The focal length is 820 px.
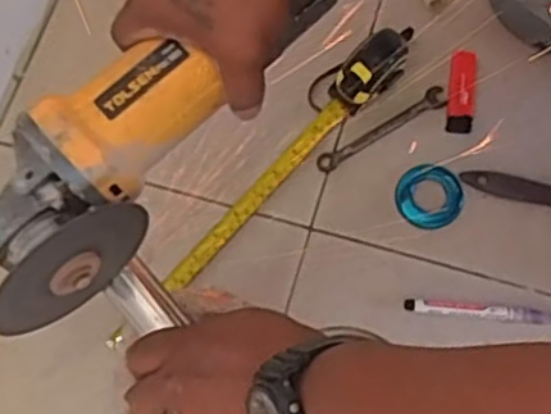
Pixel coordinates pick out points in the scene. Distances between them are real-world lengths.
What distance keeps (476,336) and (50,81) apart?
0.469 metres

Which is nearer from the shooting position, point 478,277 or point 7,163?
point 478,277

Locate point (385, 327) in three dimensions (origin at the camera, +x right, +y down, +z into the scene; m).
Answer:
(0.093, 0.102, 0.694)

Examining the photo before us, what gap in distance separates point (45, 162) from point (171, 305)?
123mm

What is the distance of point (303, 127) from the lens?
0.769m

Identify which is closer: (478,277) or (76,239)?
(76,239)

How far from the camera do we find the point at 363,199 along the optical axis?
734 mm

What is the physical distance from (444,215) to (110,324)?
0.984 ft

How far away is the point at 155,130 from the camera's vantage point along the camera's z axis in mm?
482

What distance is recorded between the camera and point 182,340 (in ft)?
1.642

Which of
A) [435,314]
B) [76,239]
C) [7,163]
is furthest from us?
[7,163]

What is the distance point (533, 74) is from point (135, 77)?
0.426 m

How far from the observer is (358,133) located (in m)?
0.746

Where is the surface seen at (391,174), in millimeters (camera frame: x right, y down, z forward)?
(106, -29, 737)

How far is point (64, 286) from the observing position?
475mm

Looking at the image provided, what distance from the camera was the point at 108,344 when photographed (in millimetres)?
698

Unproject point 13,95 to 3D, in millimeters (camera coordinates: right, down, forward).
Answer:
(-240, -104, 779)

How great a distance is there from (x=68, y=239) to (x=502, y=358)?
9.74 inches

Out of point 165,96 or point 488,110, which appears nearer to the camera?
point 165,96

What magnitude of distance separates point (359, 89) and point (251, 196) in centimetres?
13.4

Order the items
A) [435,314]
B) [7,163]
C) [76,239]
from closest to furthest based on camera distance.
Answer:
[76,239]
[435,314]
[7,163]

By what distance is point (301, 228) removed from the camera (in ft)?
2.389

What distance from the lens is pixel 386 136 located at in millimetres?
745
